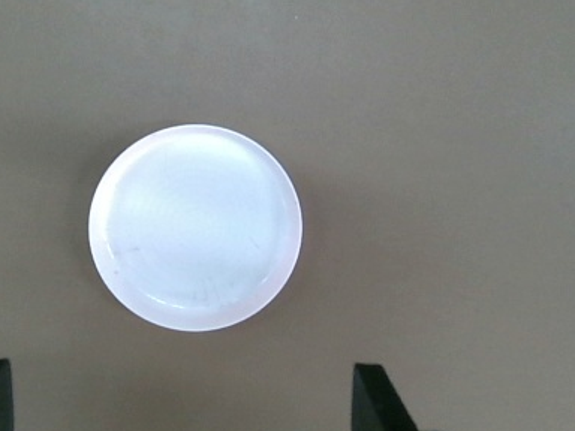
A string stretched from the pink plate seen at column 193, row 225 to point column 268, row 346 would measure 137 mm.
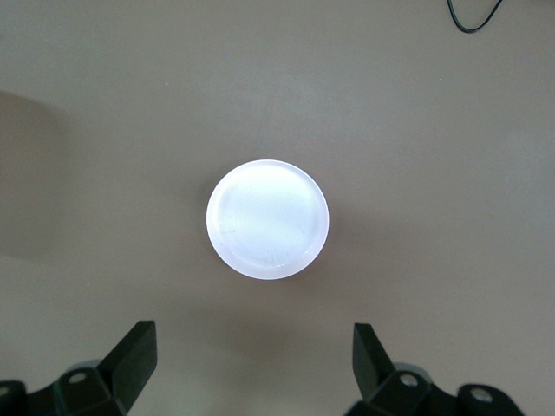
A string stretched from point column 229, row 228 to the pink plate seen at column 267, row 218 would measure 62 mm.
